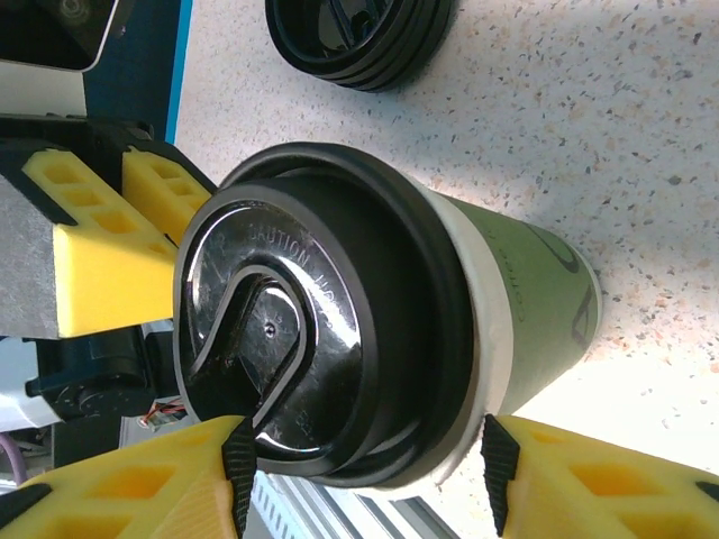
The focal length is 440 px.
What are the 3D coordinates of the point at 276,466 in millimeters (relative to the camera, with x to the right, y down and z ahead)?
(-19, 44, 101)

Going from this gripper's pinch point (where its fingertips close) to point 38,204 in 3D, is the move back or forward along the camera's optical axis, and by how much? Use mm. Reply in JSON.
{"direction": "forward", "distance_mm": 21}

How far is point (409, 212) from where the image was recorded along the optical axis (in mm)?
91

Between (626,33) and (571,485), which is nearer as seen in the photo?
(571,485)

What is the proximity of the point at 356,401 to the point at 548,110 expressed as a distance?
0.537ft

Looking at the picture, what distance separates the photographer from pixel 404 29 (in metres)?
0.207

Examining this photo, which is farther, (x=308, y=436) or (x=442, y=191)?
(x=442, y=191)

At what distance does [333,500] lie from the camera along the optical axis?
0.306 meters

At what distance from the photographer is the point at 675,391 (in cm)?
15.4

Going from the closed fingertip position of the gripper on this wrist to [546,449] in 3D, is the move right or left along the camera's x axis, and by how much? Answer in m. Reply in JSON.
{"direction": "right", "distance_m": 0.030}

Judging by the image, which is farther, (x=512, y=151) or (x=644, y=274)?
(x=512, y=151)

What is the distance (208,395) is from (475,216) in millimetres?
87

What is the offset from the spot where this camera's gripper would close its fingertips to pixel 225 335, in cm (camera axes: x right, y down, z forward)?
(-3.6, -1.9, 2.0)

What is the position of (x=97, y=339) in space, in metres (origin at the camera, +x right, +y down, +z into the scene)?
(-0.213, 0.053, 0.352)

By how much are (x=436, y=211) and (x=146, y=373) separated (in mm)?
355

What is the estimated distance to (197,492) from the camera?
0.217 ft

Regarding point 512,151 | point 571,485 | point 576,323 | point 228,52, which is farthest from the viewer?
point 228,52

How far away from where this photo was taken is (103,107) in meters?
0.577

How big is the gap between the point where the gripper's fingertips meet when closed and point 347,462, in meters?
0.007

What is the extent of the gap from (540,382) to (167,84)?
2.150 feet

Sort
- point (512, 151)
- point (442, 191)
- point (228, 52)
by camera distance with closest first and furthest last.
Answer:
point (512, 151) → point (442, 191) → point (228, 52)

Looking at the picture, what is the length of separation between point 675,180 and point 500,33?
0.107 metres

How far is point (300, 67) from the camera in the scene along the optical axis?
0.228 metres

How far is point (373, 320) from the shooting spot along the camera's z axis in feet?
0.265

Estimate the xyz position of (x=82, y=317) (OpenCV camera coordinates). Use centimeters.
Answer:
(-7.8, 1.2, 12.2)

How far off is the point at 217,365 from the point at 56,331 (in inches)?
1.93

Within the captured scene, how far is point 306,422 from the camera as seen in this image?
9.7 centimetres
